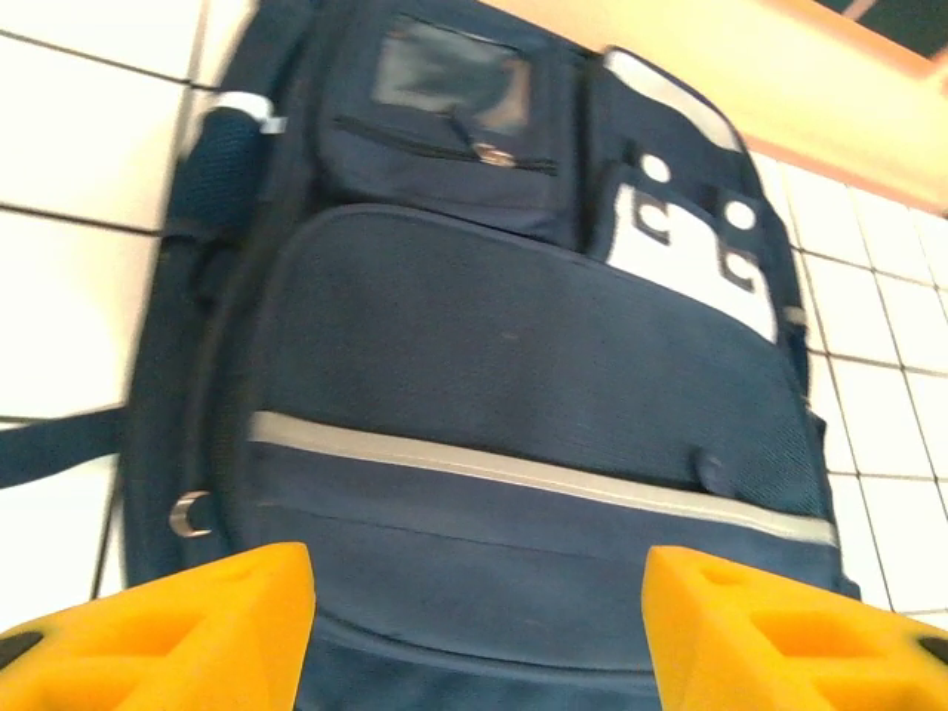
Q1. Would the strap at pixel (48,448) survive a crop that discards everything to the left of the gripper?
A1. no

Q2. In a mirrored copy of the camera image, which side of the strap at pixel (48,448) would the zipper at pixel (482,151) appear on: right or left?
A2. left

Q3. Rejecting the object shown lower in the frame, which of the zipper at pixel (482,151) or the strap at pixel (48,448) would be chosen?
A3. the zipper

